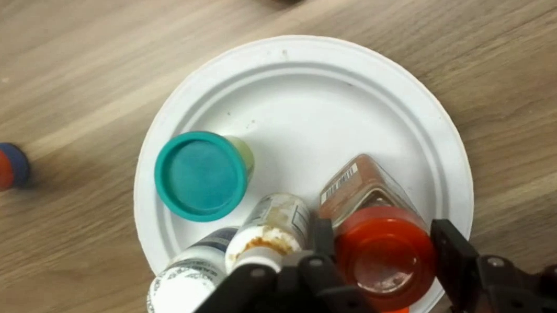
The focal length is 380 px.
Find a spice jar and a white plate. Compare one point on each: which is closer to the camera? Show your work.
Spice jar: at (387, 259), depth ≈ 15.7 cm
White plate: at (322, 103), depth ≈ 24.8 cm
Compare the depths: 15.7 < 24.8
Closer: spice jar
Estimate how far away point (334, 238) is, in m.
0.16
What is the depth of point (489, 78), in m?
0.24
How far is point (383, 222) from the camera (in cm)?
15.5
